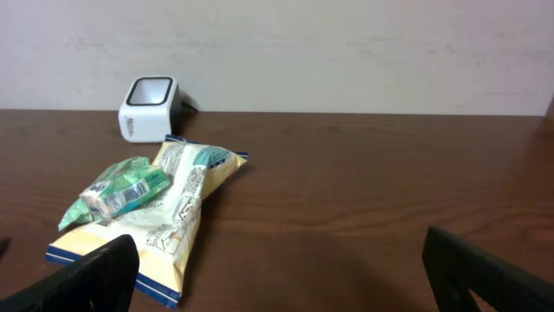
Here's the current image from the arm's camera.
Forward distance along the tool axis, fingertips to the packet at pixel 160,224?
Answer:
approx. 14.5 cm
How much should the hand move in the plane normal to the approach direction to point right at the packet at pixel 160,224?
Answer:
11.1 cm left; 10.2 cm down
